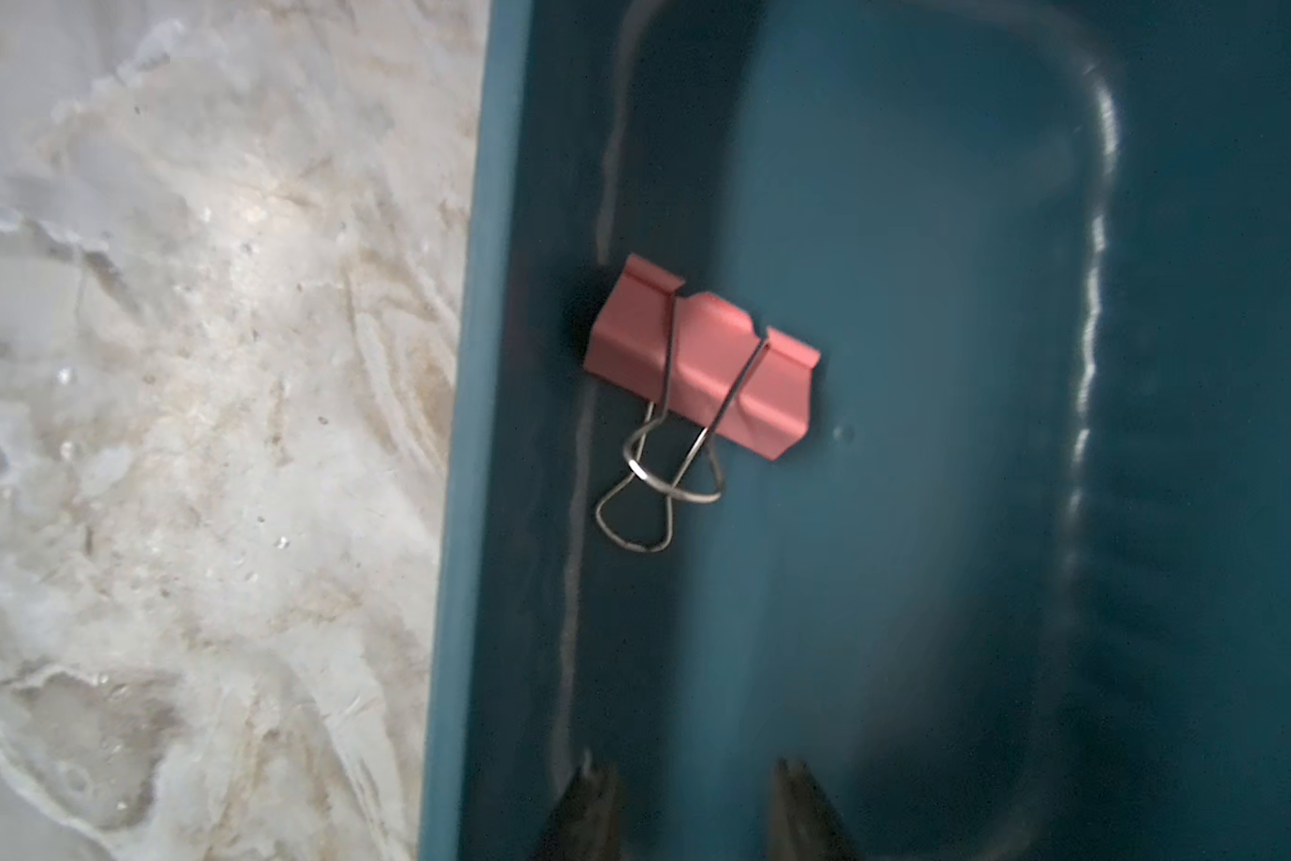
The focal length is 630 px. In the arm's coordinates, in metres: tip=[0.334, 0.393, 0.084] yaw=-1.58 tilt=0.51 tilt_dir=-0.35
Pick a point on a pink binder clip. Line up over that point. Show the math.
Pink binder clip: pixel (681, 351)
Where the gripper would land: (653, 657)
Offset right in the picture ≈ 0.003 m
Offset up in the picture ≈ 0.068 m
Picture right, in the arm's axes = (cos(yaw), sin(yaw)) = (cos(-1.58), sin(-1.58)) = (-0.009, -1.000)
Picture up, in the arm's axes = (-sin(yaw), cos(yaw)) = (1.000, -0.009)
Move = offset right × picture right + offset up × picture up = 0.003 × (-0.009, -1.000) + 0.068 × (1.000, -0.009) = (0.068, -0.004) m
Target = tip + move = (0.334, 0.393) + (0.068, -0.004) = (0.402, 0.389) m
Distance to move = √(0.068² + (-0.004)²) = 0.068 m
Already lined up (within 0.02 m)? 0.068 ≥ 0.02, so no
